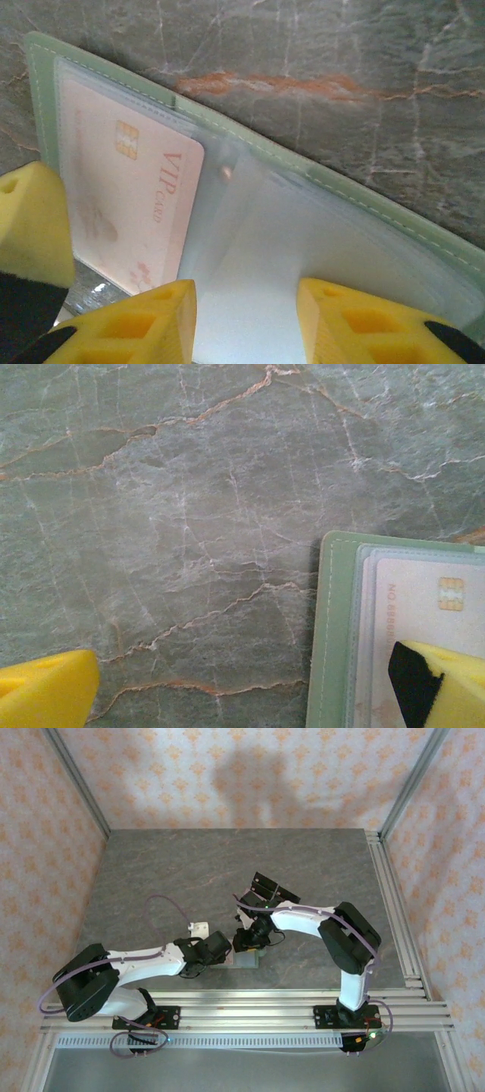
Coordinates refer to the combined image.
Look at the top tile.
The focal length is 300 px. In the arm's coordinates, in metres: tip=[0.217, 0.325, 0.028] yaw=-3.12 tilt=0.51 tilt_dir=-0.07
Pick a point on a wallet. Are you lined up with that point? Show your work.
Wallet: at (228, 126)
Going straight down, the gripper lands at: (257, 276)
Error right in the image: about -0.010 m
Error up in the image: about 0.050 m
Image right, in the arm's axes = (cos(yaw), sin(yaw)) = (cos(-3.12), sin(-3.12)) = (-1.000, -0.022)
Image up, in the arm's axes = (-sin(yaw), cos(yaw)) = (0.022, -1.000)
Move = error right * image right + error up * image up = -0.010 * (-1.000, -0.022) + 0.050 * (0.022, -1.000) = (0.011, -0.050) m
New position = tip + move = (0.217, 0.325) + (0.011, -0.050) = (0.228, 0.275) m
Distance to move = sqrt(0.011^2 + (-0.050)^2) = 0.051 m
Lined up (within 0.02 m)? 0.051 >= 0.02, so no
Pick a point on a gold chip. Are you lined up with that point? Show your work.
Gold chip: at (127, 140)
Going straight down, the gripper lands at: (257, 276)
Error right in the image: about -0.045 m
Error up in the image: about 0.043 m
Image right, in the arm's axes = (cos(yaw), sin(yaw)) = (cos(-3.12), sin(-3.12)) = (-1.000, -0.022)
Image up, in the arm's axes = (-sin(yaw), cos(yaw)) = (0.022, -1.000)
Move = error right * image right + error up * image up = -0.045 * (-1.000, -0.022) + 0.043 * (0.022, -1.000) = (0.046, -0.042) m
New position = tip + move = (0.217, 0.325) + (0.046, -0.042) = (0.263, 0.283) m
Distance to move = sqrt(0.046^2 + (-0.042)^2) = 0.062 m
Lined up (within 0.02 m)? 0.062 >= 0.02, so no
